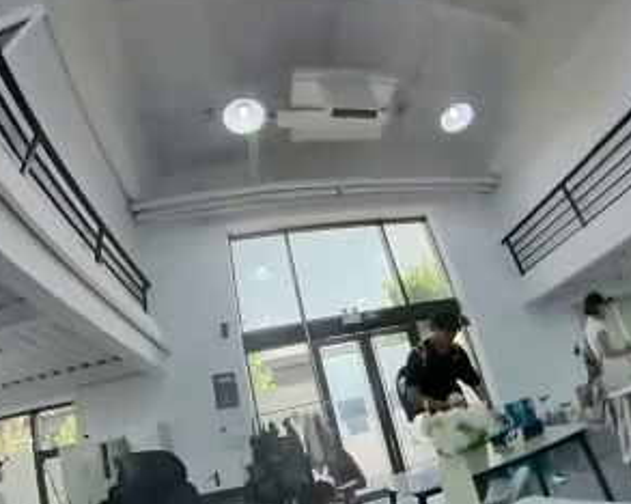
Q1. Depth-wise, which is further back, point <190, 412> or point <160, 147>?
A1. point <160, 147>

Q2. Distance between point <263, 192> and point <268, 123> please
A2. 1.10 m

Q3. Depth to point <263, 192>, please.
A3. 5.10 m

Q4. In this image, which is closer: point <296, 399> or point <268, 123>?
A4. point <296, 399>

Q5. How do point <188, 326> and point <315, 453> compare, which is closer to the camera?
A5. point <315, 453>

